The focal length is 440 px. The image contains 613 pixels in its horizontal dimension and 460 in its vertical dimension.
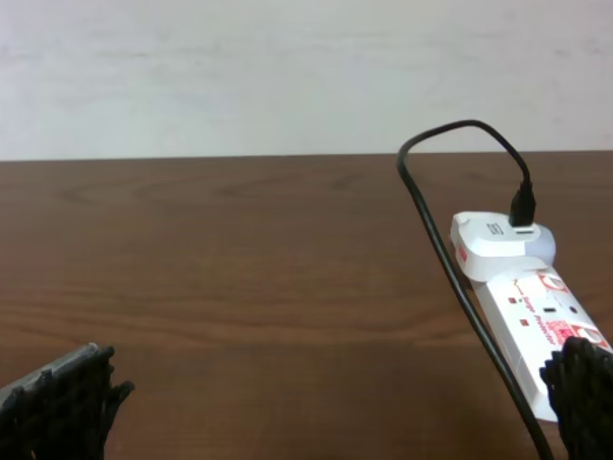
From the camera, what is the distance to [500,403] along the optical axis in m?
0.270

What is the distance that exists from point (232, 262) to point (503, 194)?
0.304m

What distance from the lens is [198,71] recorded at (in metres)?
0.566

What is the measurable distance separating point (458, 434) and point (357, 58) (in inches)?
17.51

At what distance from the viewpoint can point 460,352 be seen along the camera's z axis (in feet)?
0.999

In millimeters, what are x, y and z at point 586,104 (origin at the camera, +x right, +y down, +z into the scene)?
(372, -167, 568)

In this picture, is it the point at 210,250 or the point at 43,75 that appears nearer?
the point at 210,250

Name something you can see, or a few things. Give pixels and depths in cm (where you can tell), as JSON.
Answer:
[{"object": "socket", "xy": [531, 309], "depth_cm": 30.9}, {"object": "pale wall", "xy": [298, 63], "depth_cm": 55.5}, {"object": "black lead", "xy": [448, 264]}, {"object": "white adapter", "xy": [499, 240], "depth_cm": 33.1}]

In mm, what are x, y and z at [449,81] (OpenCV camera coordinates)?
(184, -191, 558)

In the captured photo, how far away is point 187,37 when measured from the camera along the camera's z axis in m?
0.544

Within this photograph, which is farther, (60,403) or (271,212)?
(271,212)

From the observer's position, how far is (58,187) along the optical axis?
58.0 cm

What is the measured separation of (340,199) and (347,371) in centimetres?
24.1

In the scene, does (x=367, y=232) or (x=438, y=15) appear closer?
(x=367, y=232)

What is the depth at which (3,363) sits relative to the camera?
0.328 metres

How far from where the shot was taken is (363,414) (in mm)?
270

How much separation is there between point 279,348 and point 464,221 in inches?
7.05

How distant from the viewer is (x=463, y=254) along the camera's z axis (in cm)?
35.1
